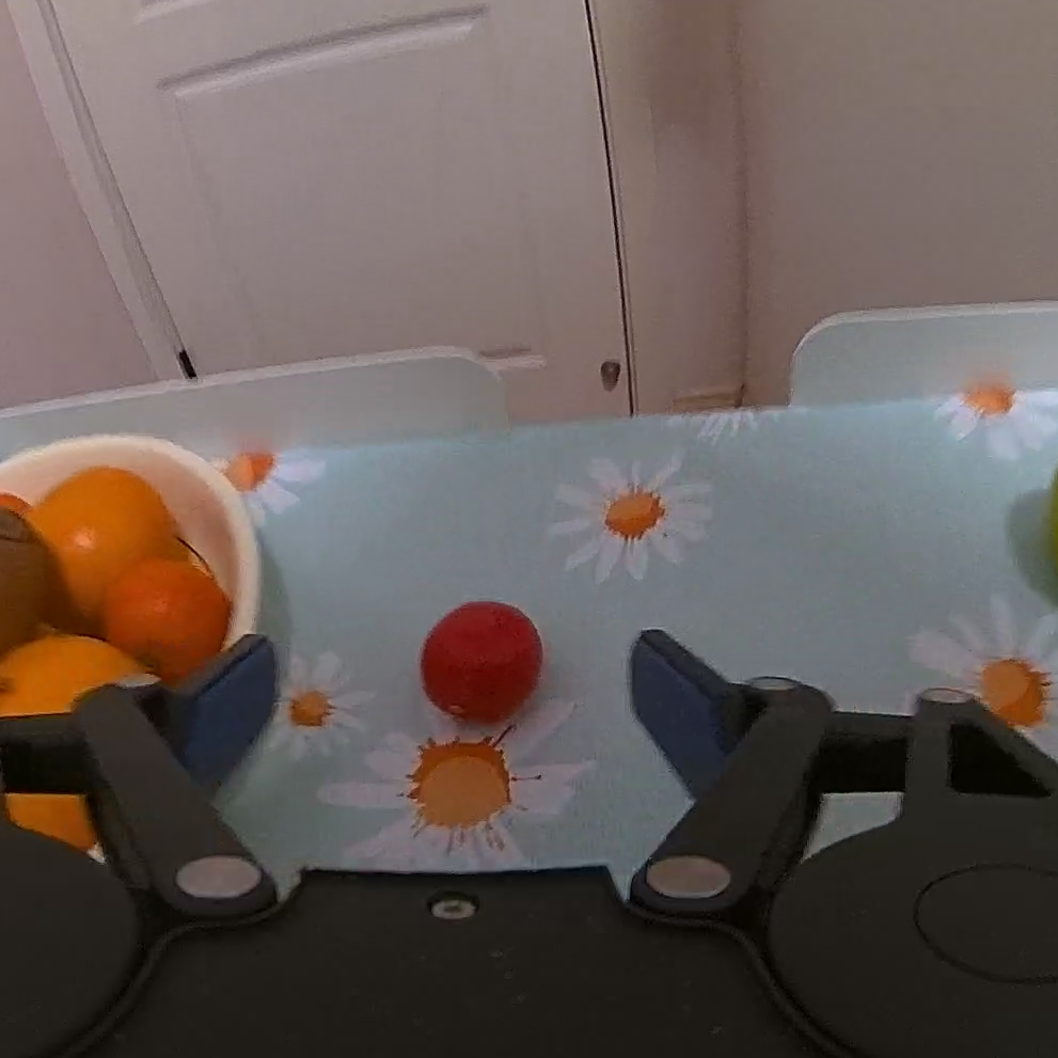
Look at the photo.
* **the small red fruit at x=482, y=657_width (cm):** 3
